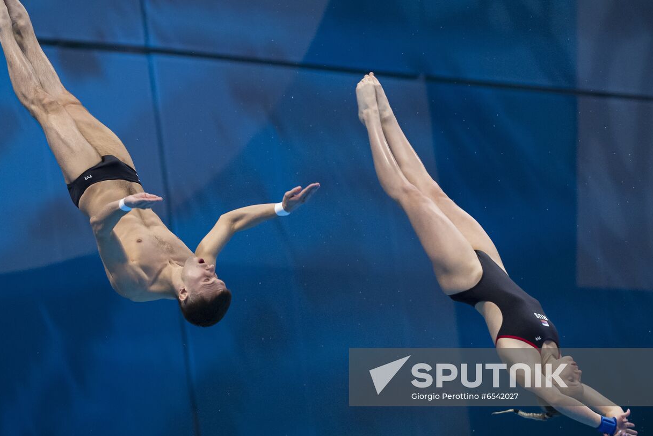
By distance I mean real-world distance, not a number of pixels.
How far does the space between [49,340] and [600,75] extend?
247 inches

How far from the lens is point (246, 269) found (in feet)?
40.7

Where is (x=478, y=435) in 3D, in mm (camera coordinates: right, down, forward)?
(1243, 1771, 13327)

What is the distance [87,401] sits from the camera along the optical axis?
1114cm

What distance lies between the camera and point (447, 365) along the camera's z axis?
13.2m

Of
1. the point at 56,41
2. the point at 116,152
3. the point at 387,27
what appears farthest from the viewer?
the point at 387,27

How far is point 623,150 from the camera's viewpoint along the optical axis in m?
14.8

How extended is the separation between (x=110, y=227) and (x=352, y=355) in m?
4.80

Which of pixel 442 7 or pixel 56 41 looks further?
pixel 442 7

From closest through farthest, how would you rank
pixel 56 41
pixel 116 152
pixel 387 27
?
pixel 116 152, pixel 56 41, pixel 387 27

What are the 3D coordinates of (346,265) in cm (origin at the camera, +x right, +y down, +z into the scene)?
(16, 38, 1300)

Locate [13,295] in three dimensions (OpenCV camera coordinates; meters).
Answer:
(-2.10, 0.52, 10.94)

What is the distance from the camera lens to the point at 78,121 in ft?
31.9

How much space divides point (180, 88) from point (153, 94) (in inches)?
11.5

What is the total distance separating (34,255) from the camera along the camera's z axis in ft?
36.4

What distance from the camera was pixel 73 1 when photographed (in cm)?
1177

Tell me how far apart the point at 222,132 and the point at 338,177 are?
1152mm

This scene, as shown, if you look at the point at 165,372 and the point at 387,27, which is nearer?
the point at 165,372

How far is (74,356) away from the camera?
36.6 ft

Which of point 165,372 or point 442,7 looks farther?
point 442,7

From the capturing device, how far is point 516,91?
14435 mm

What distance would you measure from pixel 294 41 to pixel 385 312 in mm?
2325

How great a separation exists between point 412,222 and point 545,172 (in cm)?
439
